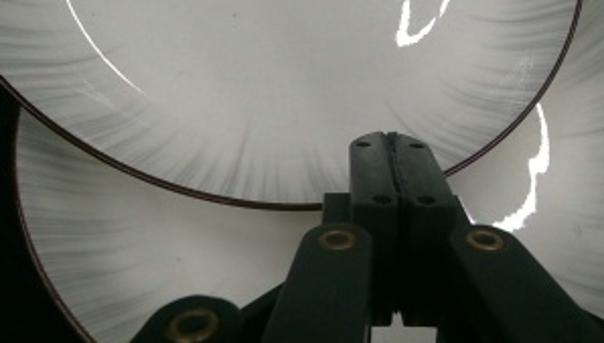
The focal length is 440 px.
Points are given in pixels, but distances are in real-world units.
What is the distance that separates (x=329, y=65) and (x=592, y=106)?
8.7 centimetres

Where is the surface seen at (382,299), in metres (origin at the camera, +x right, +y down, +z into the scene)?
(0.015, 0.023, 0.079)

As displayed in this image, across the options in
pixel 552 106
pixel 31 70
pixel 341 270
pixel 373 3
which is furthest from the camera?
pixel 373 3

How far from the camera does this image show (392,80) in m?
0.146

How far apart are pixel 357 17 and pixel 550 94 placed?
0.072m

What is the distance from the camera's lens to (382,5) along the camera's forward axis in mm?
158

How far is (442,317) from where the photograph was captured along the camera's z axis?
0.244 ft

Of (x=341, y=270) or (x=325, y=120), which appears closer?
(x=341, y=270)

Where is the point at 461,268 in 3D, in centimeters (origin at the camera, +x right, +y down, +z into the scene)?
(2.3, 1.4, 6.1)

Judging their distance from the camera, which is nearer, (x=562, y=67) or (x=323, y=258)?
(x=323, y=258)

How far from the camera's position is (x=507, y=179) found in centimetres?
13.2

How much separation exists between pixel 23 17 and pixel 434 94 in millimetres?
117

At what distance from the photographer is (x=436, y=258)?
74 millimetres

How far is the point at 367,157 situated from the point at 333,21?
8.2 centimetres

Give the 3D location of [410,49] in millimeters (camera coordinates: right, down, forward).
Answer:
(38, -43, 151)

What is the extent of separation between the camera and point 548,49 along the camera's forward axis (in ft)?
0.423

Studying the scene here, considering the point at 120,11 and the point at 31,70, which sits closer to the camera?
the point at 31,70

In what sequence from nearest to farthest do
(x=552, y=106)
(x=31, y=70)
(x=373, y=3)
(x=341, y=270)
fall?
(x=341, y=270) → (x=31, y=70) → (x=552, y=106) → (x=373, y=3)

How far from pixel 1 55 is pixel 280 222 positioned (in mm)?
81

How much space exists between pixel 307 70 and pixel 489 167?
0.068 metres

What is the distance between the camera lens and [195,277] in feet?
0.400

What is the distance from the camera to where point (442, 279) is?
0.242 ft

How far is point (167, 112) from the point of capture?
134mm
